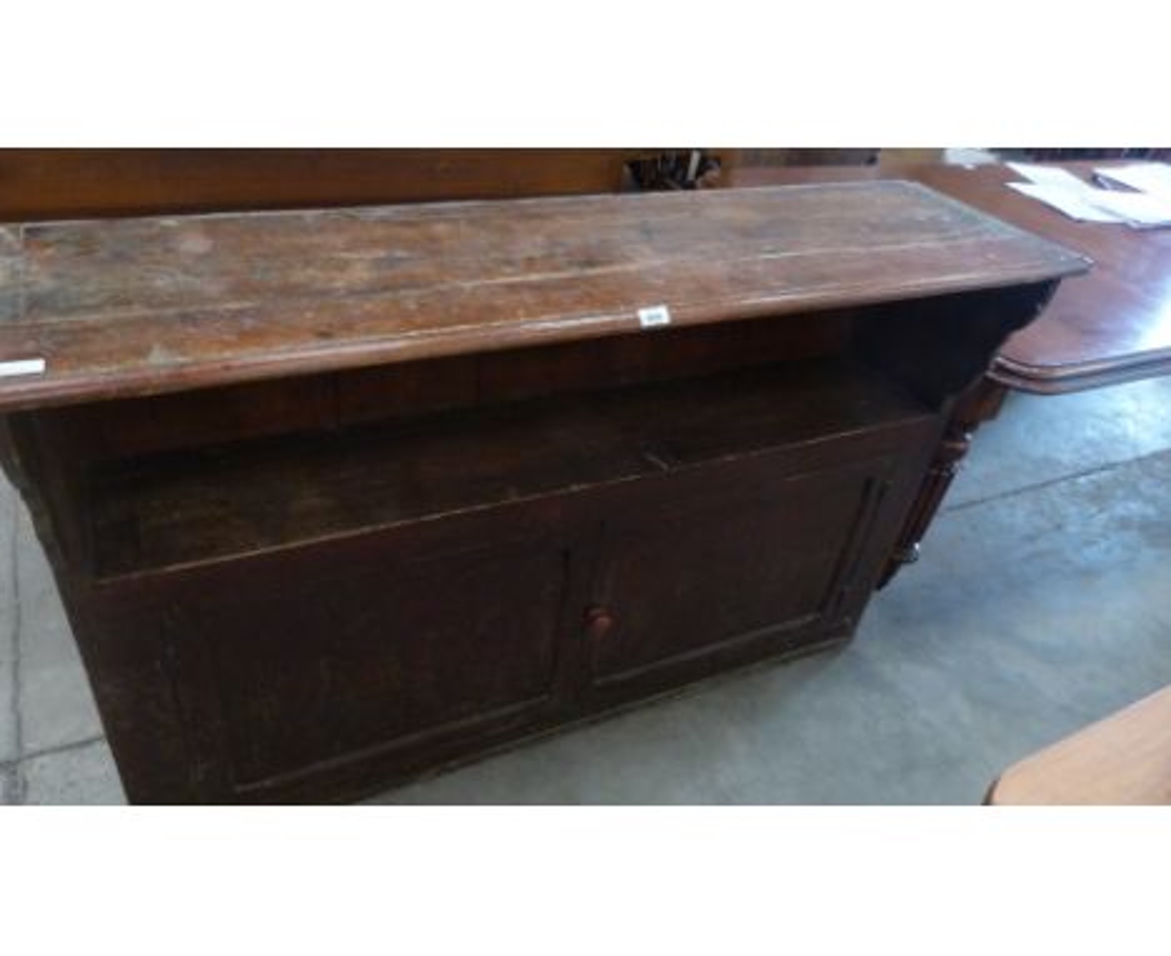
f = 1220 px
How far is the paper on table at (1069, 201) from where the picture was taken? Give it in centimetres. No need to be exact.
268 cm
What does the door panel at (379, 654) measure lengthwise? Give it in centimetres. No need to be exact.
54 cm
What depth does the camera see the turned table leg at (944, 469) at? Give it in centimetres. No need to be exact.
217 cm
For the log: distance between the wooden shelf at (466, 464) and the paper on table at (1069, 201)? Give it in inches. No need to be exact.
65 in
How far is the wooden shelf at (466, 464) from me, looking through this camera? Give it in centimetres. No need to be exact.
176 cm
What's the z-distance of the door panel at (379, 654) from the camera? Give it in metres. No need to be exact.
1.79 m
